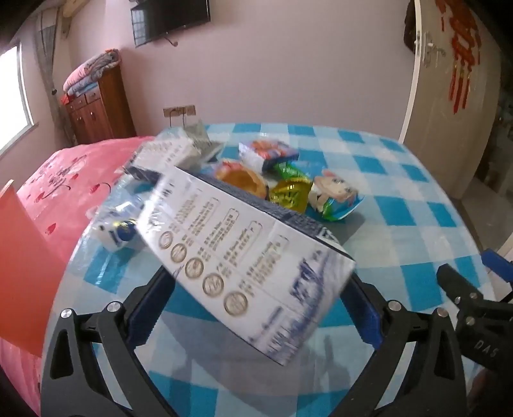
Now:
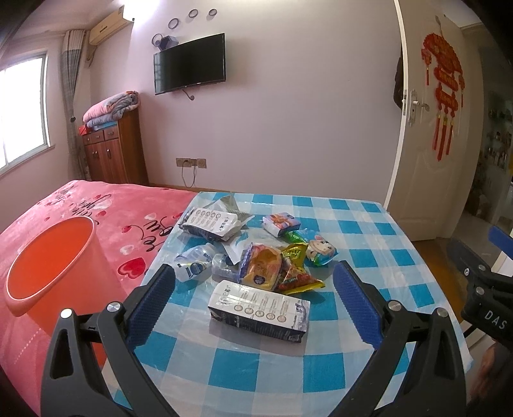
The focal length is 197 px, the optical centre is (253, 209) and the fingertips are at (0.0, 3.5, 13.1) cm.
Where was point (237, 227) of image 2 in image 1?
[192, 159]
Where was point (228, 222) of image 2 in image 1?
[179, 151]
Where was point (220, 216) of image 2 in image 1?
[171, 145]
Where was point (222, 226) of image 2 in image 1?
[171, 159]
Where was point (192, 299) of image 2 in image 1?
[122, 280]
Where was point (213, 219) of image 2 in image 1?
[162, 152]
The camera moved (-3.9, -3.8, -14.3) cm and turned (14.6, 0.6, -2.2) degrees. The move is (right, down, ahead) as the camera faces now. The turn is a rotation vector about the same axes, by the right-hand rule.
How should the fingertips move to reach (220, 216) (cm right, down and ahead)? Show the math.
Match in image 1: (171, 145)
Lens distortion: too large to triangulate
Depth ≈ 38.1 cm
Right of the camera ≈ -6.4 cm
Down from the camera ≈ 1.2 cm
Offset = (right, down, depth) − fingertips = (-6.4, 1.2, 38.1) − (0.0, 3.5, 13.1) = (-6.4, -2.3, 25.0) cm
Is that point where the fingertips would close? no
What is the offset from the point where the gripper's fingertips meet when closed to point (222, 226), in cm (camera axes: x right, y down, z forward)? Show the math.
Match in image 1: (171, 159)
Lens distortion: too large to triangulate
Depth ≈ 35.6 cm
Right of the camera = (x − centre x) × depth ÷ focal length = (222 − 253) × 35.6 ÷ 197 = -5.6 cm
Down from the camera = (y − centre y) × depth ÷ focal length = (226 − 209) × 35.6 ÷ 197 = 3.1 cm
Offset = (right, down, depth) − fingertips = (-5.6, 3.1, 35.6) − (0.0, 3.5, 13.1) = (-5.6, -0.4, 22.5) cm
Is that point where the fingertips would close? no
